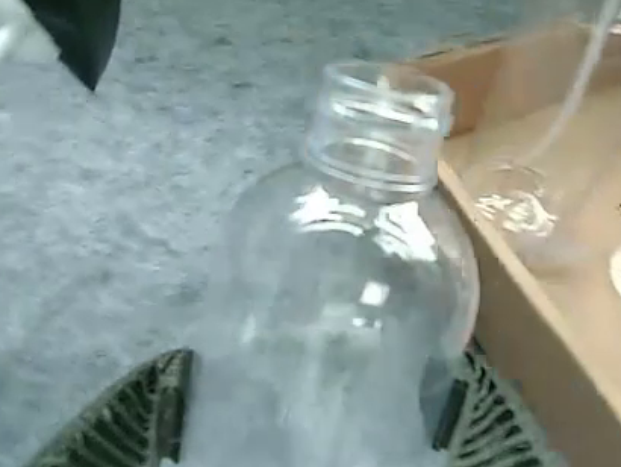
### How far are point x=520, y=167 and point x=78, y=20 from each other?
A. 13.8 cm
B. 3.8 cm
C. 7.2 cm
A

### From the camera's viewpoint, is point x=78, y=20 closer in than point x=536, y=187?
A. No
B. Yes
B

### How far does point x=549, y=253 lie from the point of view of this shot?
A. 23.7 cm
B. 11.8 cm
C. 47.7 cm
A

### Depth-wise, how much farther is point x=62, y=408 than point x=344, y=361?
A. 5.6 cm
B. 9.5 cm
B

